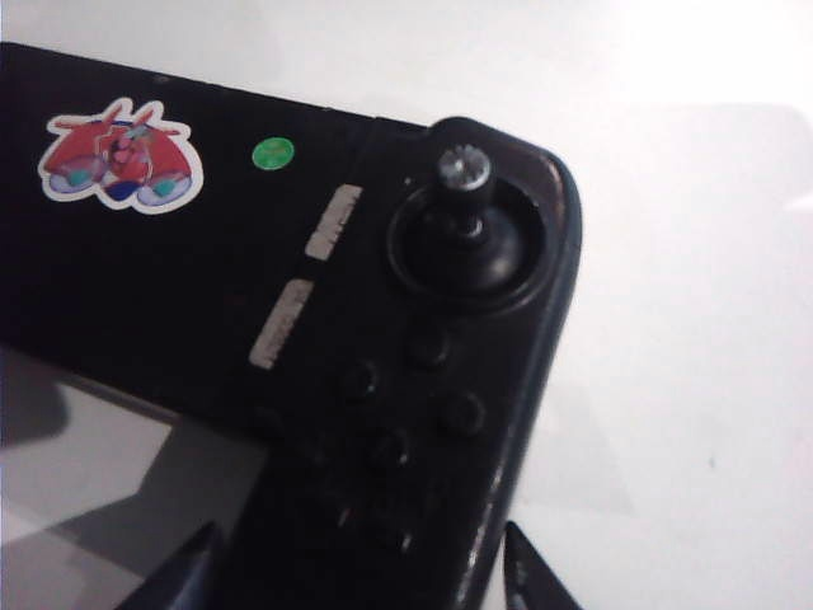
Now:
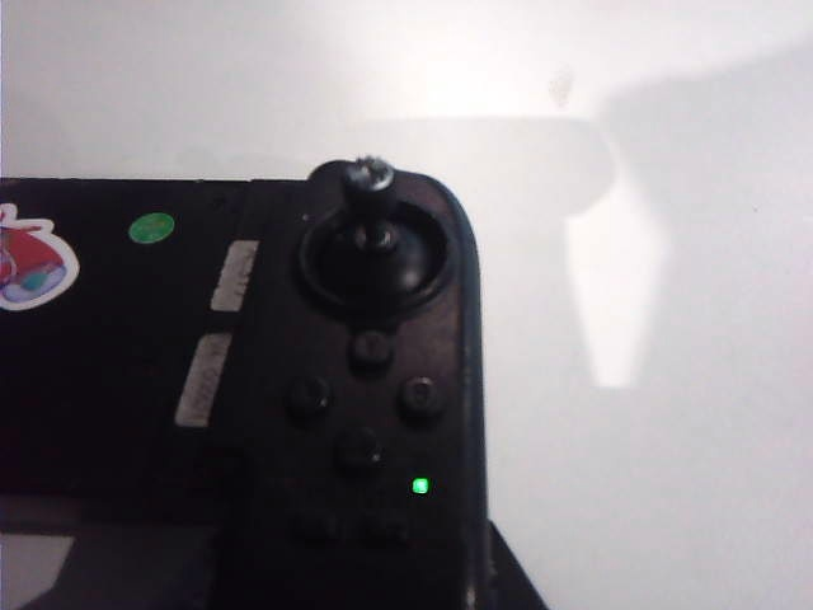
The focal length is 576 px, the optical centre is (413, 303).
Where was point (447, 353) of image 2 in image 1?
moved
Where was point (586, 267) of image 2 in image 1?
out of view
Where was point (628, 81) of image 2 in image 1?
out of view
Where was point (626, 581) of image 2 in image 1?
out of view
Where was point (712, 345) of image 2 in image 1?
out of view
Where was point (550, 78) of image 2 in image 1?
out of view
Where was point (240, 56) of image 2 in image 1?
out of view
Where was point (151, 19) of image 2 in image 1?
out of view
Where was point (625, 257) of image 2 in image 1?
out of view
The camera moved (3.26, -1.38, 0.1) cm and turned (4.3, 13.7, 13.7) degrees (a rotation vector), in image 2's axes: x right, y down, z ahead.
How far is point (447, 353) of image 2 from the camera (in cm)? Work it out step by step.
Same point in image 1: it moved, so can't triangulate
Depth by eye: about 9.8 cm
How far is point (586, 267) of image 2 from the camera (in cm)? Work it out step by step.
Same point in image 1: out of view, so can't triangulate
Depth by eye: about 15.3 cm
